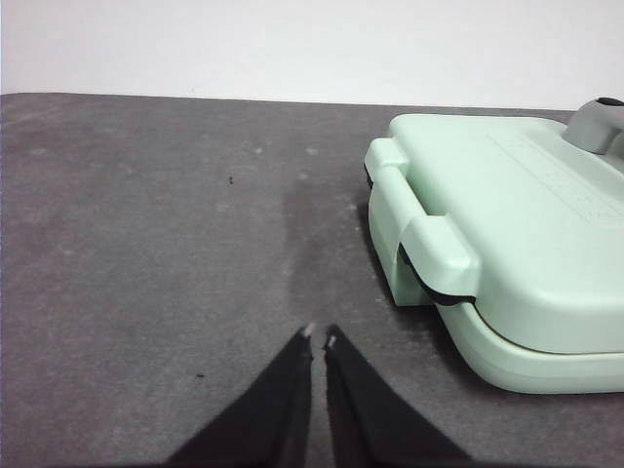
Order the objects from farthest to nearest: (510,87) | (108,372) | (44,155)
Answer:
(510,87), (44,155), (108,372)

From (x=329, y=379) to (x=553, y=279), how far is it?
0.14 metres

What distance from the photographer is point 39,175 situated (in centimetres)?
43.4

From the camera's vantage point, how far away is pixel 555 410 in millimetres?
246

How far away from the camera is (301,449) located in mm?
101

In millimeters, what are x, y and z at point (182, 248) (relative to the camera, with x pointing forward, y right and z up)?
(348, -107, -11)

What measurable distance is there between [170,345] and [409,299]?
155mm

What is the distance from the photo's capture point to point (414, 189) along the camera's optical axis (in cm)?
30.9

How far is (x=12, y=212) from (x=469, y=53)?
63.8cm

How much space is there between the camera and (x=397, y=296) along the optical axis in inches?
11.76

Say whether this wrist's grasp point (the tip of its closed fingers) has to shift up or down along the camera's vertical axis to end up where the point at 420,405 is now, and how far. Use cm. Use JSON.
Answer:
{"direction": "down", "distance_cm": 6.4}

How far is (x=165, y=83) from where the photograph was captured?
2.154 ft

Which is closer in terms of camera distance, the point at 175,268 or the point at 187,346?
the point at 187,346

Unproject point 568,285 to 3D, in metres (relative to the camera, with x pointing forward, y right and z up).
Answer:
(0.201, 0.112, -0.023)

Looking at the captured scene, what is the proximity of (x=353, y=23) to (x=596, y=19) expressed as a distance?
0.38m

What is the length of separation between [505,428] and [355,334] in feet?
0.32

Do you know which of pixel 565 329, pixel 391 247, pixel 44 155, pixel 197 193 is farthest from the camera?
pixel 44 155

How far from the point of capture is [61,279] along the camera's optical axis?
0.31 metres

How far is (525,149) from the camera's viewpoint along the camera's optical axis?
333 mm

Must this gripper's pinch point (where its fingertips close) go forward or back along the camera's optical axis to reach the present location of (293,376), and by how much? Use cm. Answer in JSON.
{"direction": "back", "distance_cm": 3.2}

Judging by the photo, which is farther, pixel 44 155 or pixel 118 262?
pixel 44 155

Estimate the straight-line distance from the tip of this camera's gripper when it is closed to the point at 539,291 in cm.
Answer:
12.4

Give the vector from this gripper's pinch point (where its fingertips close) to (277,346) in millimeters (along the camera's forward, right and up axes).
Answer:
(148, -27, -39)

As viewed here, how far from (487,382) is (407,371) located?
4.6 centimetres

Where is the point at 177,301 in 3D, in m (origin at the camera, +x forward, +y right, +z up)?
(0.297, -0.095, -0.045)

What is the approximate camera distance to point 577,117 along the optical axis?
1.117 ft

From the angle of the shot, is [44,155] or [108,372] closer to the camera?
[108,372]
